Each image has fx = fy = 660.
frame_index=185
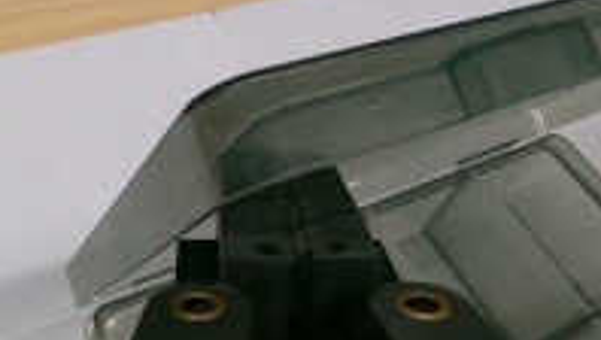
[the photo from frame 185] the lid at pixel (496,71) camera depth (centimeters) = 9.7
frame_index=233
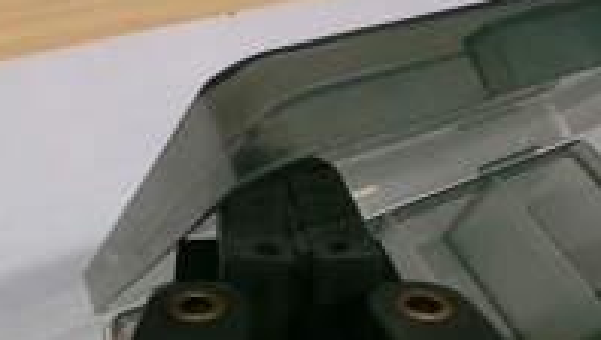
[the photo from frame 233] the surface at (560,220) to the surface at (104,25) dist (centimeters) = 23.1
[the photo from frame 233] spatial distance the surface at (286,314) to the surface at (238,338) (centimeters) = 1.5
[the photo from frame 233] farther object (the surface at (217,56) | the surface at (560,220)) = surface at (217,56)
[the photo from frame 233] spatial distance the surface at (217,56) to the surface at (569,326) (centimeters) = 18.5
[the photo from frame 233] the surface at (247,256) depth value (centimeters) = 8.2
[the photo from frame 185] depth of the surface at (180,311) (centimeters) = 7.2
